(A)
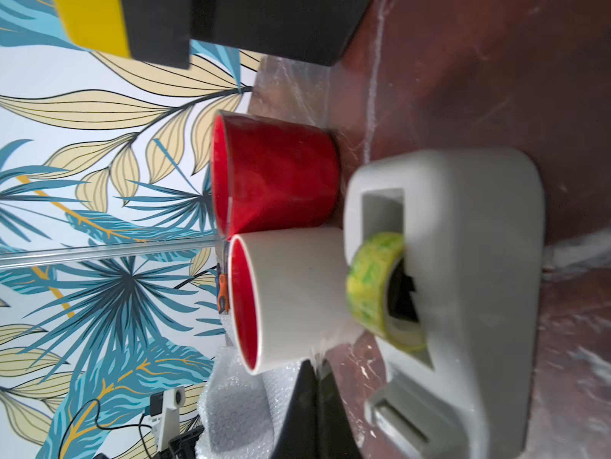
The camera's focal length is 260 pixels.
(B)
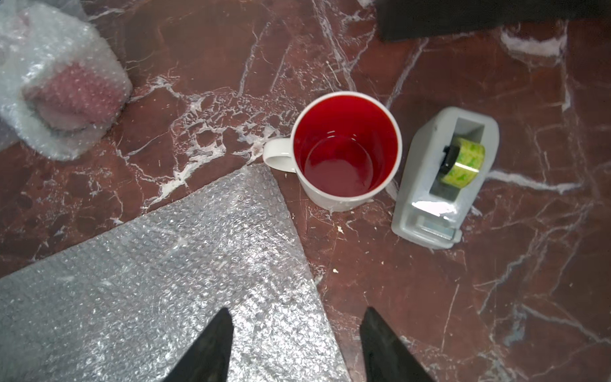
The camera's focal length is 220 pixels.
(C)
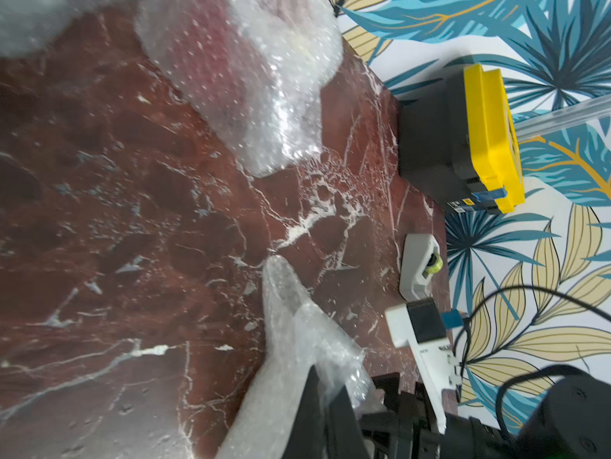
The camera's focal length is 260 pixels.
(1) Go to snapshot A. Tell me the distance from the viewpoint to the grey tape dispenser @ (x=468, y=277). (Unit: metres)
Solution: 0.076 meters.
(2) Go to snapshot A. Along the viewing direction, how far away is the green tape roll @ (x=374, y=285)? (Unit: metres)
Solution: 0.086 meters.
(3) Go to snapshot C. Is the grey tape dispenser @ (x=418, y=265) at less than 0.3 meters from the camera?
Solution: No.
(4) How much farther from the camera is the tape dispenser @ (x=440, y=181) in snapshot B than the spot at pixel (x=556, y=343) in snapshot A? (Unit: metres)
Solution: 0.119 meters.
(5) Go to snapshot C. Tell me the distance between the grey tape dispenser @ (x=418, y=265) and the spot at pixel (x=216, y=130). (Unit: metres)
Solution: 0.388 meters.
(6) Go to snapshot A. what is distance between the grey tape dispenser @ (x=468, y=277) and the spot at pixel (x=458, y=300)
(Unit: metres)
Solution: 0.007 meters.
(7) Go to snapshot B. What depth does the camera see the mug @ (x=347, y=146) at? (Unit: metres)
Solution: 0.252 meters.
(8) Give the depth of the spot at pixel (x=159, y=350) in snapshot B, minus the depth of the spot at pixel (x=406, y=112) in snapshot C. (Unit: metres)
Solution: -0.273 meters.
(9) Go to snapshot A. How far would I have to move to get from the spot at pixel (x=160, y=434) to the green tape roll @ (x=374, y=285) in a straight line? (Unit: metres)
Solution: 0.503 meters.
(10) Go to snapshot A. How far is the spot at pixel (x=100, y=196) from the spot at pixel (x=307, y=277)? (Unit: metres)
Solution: 0.661 meters.
